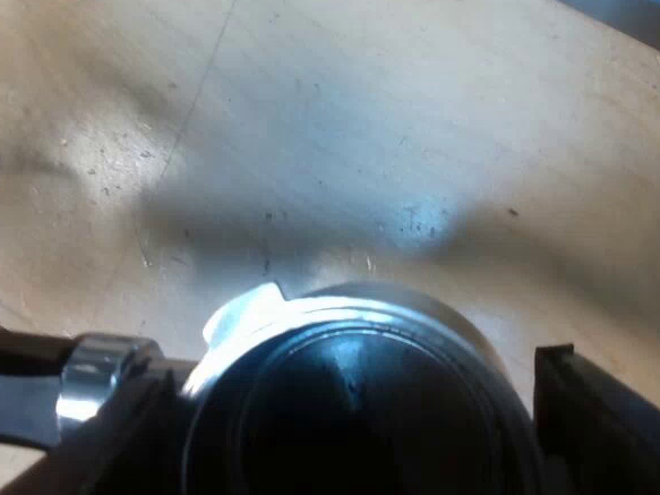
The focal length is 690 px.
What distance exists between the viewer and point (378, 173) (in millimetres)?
293

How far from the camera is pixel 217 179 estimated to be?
31.2 cm

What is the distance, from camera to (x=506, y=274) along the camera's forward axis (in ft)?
0.928

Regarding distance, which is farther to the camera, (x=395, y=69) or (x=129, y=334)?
(x=129, y=334)

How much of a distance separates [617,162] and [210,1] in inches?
7.22

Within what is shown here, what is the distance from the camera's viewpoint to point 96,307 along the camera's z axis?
1.089ft

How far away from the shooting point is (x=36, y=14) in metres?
0.327

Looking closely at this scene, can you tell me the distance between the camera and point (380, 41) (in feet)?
0.946

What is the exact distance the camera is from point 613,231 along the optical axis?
0.889ft

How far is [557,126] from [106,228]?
8.07 inches

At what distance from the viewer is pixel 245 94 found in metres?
0.305

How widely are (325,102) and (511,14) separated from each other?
0.269 ft

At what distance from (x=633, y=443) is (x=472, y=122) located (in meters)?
0.215

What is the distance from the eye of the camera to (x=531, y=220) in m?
0.278

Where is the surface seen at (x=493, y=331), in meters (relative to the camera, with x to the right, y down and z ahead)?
(0.068, 0.035, 0.286)

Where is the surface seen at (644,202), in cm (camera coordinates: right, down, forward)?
(12.1, -1.7, 26.7)

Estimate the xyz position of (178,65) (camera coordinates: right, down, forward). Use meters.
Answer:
(-0.067, -0.081, 0.312)

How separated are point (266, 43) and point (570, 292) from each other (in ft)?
0.540

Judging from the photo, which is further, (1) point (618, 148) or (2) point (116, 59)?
(2) point (116, 59)

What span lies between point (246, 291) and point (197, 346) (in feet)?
0.118

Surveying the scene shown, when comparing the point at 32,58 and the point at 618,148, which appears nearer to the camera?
the point at 618,148
